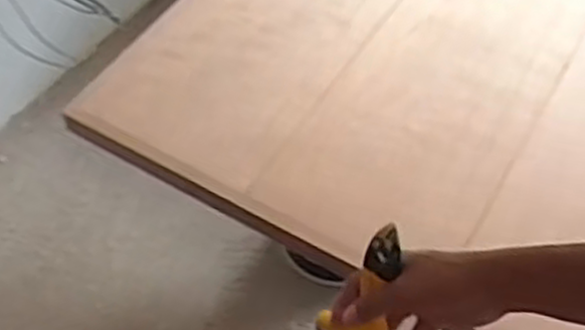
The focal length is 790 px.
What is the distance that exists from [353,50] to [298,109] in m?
0.18

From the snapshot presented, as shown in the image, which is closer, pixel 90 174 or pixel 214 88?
pixel 214 88

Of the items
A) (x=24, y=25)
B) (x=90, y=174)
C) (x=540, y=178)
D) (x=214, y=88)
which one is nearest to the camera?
(x=540, y=178)

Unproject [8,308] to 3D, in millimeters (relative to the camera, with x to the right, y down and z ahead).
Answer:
(-619, 312, 1688)

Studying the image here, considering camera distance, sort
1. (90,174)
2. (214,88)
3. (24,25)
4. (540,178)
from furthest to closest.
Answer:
(90,174) > (24,25) > (214,88) > (540,178)

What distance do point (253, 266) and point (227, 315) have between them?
0.441ft

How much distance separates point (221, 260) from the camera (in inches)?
70.59

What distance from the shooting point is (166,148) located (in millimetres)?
1152

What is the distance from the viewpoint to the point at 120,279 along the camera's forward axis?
5.705 ft

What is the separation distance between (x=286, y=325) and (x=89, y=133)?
72.8 cm

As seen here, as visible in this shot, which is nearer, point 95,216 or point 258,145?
point 258,145

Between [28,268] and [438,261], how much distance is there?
1.36 meters

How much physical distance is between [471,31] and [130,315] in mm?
925

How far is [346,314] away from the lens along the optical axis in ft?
2.13

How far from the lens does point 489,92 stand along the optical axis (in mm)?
1249

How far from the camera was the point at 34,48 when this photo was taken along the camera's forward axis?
1.75 metres

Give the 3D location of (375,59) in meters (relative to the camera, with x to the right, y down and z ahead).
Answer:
(0.131, -0.165, 1.263)

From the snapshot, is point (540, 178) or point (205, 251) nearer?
point (540, 178)

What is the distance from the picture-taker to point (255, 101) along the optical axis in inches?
49.37

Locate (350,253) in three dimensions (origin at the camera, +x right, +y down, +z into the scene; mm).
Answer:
(77, 118, 1051)

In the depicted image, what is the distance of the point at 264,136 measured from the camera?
1.19 m

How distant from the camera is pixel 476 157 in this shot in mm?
1190

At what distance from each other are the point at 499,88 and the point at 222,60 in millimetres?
441
